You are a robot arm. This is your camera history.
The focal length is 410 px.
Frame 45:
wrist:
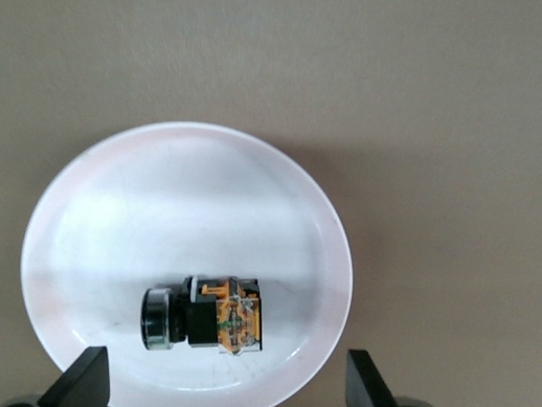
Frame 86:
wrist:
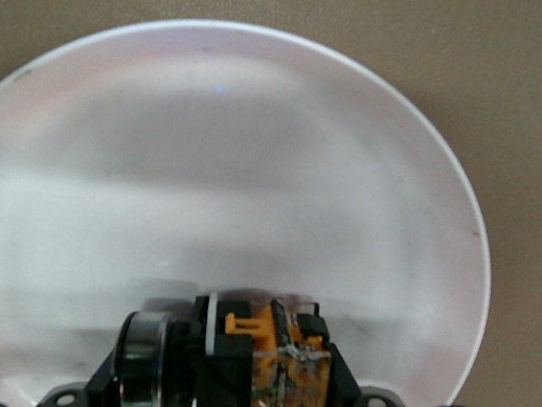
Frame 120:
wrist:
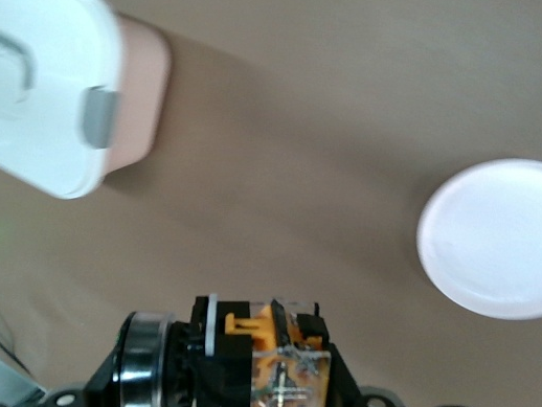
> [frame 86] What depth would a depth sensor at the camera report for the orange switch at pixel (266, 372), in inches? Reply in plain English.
It's about 4.8 inches away.
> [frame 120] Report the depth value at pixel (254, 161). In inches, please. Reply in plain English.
Estimated at 21.7 inches.
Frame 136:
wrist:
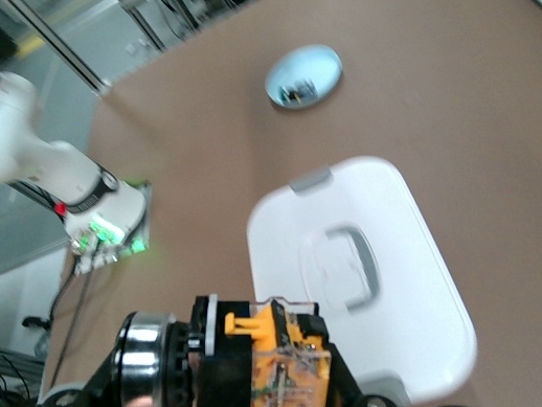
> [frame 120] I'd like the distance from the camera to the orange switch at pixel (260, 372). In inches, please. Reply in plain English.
Maybe 4.7 inches.
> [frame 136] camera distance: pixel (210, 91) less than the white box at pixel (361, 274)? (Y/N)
N.
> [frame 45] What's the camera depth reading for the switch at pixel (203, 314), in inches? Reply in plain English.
About 8.6 inches.
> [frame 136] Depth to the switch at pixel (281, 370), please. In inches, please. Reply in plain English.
Depth: 4.6 inches.
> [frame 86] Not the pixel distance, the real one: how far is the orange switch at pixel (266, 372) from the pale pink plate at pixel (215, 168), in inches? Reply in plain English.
Roughly 2.6 inches in a straight line.
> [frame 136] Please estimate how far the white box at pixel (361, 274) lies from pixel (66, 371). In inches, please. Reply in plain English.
Close to 26.6 inches.
